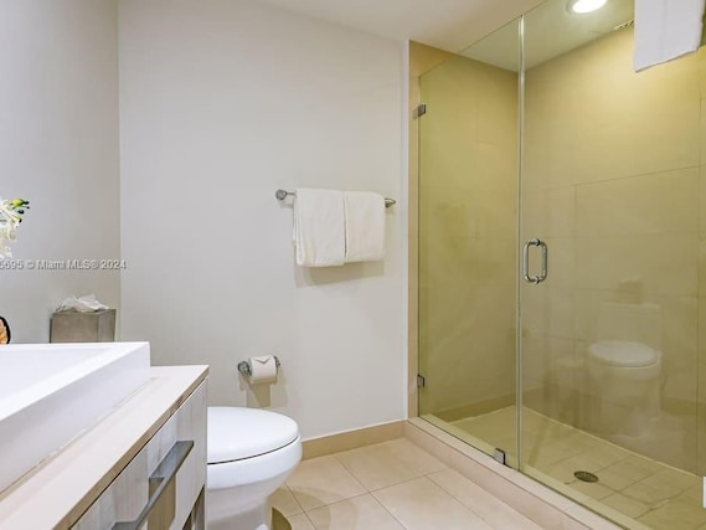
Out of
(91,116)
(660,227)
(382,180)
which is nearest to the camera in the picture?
(91,116)

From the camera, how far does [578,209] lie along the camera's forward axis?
2.09 meters

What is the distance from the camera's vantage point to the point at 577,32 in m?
1.97

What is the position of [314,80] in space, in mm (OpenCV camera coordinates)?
(-193, -931, 2057)

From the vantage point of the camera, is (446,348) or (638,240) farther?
(446,348)

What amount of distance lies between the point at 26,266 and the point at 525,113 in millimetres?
2183

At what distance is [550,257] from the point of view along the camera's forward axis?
2.10 m

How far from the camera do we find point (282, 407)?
6.61 ft

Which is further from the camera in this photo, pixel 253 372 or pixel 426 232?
pixel 426 232

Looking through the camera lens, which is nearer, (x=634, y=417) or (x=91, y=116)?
(x=91, y=116)

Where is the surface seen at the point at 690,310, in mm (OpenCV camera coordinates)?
(1427, 194, 1695)

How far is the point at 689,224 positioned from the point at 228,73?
2.10 m

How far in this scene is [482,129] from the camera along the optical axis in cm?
228

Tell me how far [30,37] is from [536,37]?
2.03m

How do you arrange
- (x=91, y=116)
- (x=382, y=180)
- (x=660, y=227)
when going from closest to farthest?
(x=91, y=116)
(x=660, y=227)
(x=382, y=180)

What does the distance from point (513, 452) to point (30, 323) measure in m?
1.90

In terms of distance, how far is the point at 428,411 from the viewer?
2367 millimetres

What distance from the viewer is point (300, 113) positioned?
79.8 inches

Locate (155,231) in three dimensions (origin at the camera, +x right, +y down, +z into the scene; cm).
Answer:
(-84, -14, 176)

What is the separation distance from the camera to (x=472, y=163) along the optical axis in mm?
2303

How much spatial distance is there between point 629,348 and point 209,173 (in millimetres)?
2132

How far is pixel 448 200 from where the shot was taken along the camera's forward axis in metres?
2.33

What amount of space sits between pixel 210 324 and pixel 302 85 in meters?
1.24
